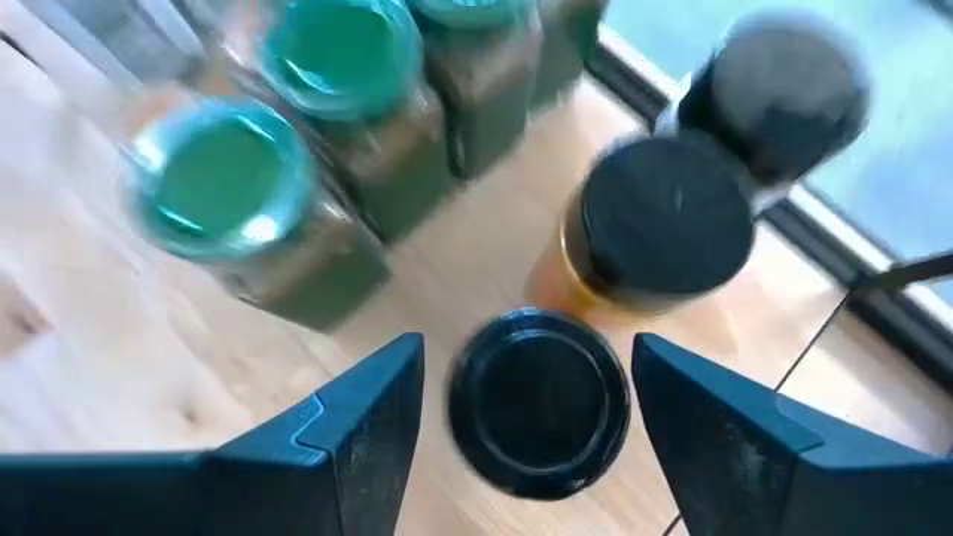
For my lab report, what is the width of the black-lidded jar, in cm? roughly 4.3 centimeters
How far is the black-lidded jar from where the picture was taken, in cm? roughly 11.2 centimeters
